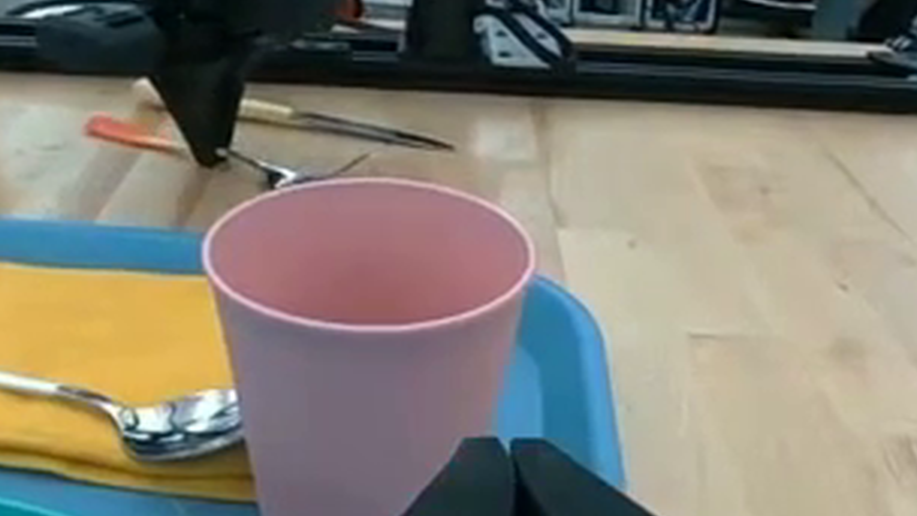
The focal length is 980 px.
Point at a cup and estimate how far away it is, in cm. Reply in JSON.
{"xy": [372, 273], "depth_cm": 27.0}
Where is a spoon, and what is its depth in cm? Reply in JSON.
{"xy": [176, 430], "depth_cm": 31.9}
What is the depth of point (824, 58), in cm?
70.7
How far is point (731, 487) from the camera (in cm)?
32.5
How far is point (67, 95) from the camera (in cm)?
61.6
